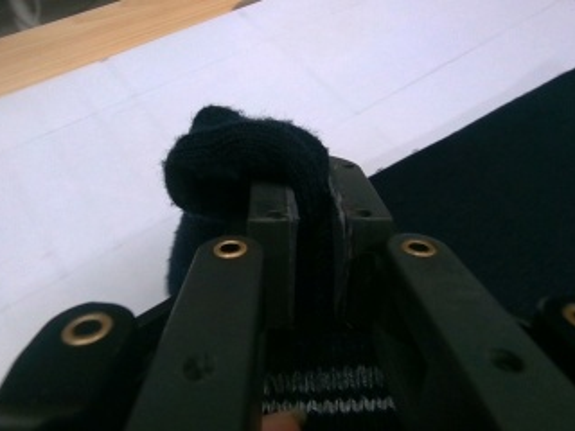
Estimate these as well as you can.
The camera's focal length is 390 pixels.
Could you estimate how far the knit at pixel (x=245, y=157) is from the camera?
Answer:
4.1 inches
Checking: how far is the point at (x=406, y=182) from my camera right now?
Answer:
9.3 inches
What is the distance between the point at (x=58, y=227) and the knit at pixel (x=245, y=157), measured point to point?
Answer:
6.4 inches
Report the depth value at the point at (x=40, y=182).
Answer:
9.1 inches
